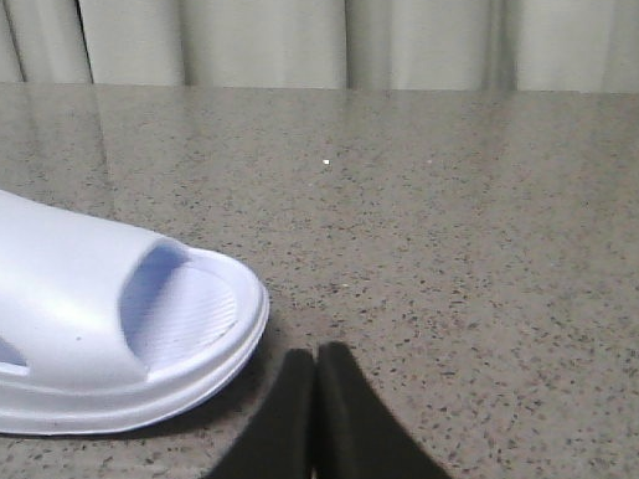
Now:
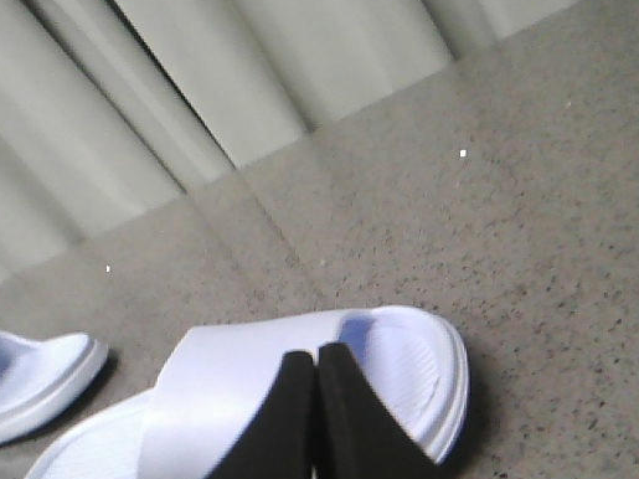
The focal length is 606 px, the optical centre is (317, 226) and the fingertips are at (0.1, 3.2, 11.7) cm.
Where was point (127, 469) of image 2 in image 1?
out of view
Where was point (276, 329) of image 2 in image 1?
[80, 226]
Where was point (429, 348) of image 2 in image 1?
[235, 299]
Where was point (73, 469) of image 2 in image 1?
out of view
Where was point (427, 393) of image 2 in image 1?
[213, 337]
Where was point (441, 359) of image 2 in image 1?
[243, 309]
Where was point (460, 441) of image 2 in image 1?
[221, 394]
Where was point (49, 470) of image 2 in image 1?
out of view
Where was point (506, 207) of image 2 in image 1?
[347, 219]
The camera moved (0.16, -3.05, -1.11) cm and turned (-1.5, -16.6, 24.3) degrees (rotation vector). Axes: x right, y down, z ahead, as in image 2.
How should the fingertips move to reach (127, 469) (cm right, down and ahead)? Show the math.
Match in image 1: out of view, so can't triangulate
Estimated depth ≈ 28.9 cm
Right of the camera = (x − centre x) × depth / focal length = (127 − 317) × 28.9 / 606 = -9.1 cm
Down from the camera = (y − centre y) × depth / focal length = (469 − 226) × 28.9 / 606 = 11.6 cm
Offset = (right, down, depth) − fingertips = (-9.1, 11.6, 28.9) − (0.1, 3.2, 11.7) = (-9.2, 8.4, 17.2) cm
Would closing now pinch that exact spot? no
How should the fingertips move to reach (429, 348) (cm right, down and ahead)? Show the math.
Match in image 1: (235, 299)
Lens distortion: small
Corrected for the turn = (235, 299) rotated by (1.5, 16.6, -24.3) degrees = (441, 274)
Disparity in y = 274 − 348 = -74 px
Pixels from centre = 274 − 226 = 48 px
Depth = (focal length × move down − pixels from centre × move ahead) / disparity = (606 × (-3.05) − 48 × (-1.11)) / (-74) = (-1848.3 − (-53.28)) / (-74) = -1795.02 / (-74) = 24.3 cm
Right of the camera = (x − centre x) × depth / focal length = (429 − 317) × 24.3 / 606 = 4.5 cm
Down from the camera = (y − centre y) × depth / focal length = (348 − 226) × 24.3 / 606 = 4.9 cm
Offset = (right, down, depth) − fingertips = (4.5, 4.9, 24.3) − (0.1, 3.2, 11.7) = (4.4, 1.7, 12.6) cm
Would closing now pinch that exact spot? no
